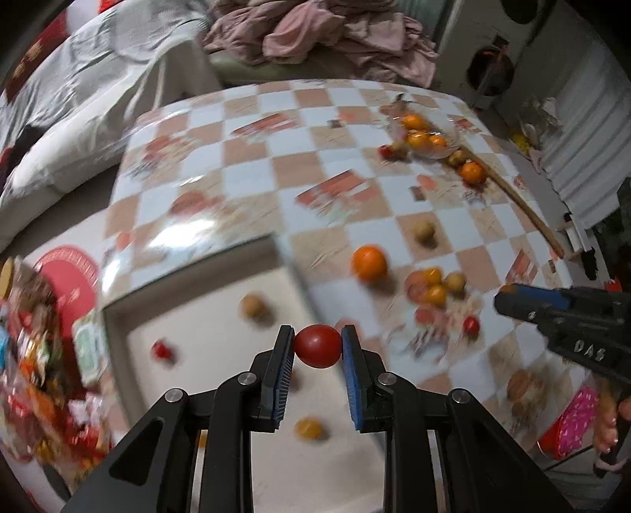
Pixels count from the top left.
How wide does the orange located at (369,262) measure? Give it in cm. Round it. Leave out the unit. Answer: 3
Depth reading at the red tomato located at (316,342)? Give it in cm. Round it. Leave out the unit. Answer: 11
